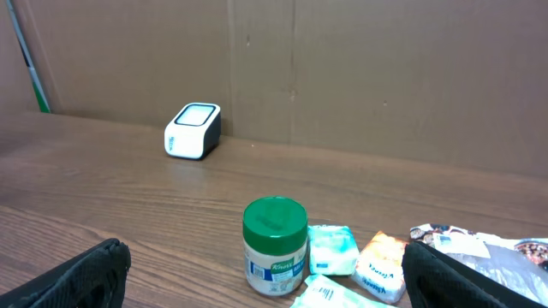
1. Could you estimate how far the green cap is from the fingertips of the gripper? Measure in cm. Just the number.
18.3
